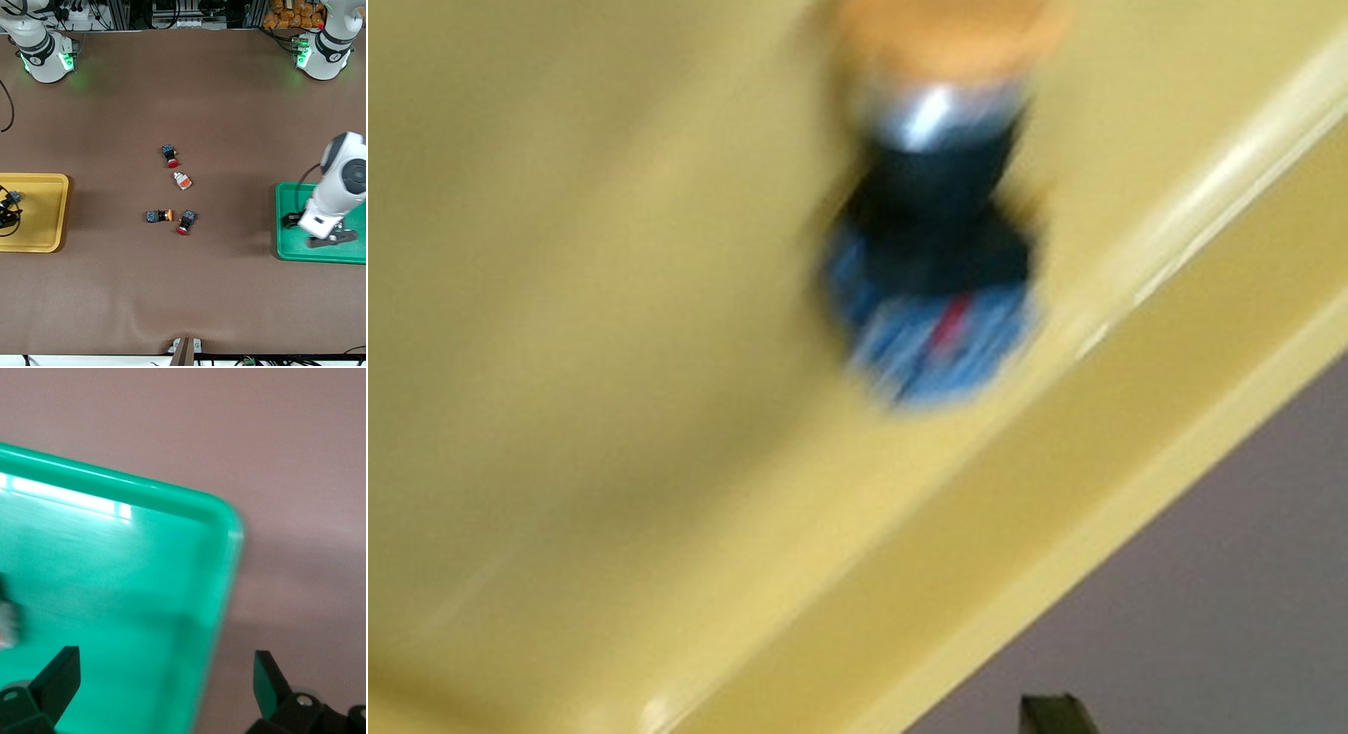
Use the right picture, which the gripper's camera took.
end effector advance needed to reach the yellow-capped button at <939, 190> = 4 centimetres
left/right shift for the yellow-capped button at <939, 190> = 4 centimetres right
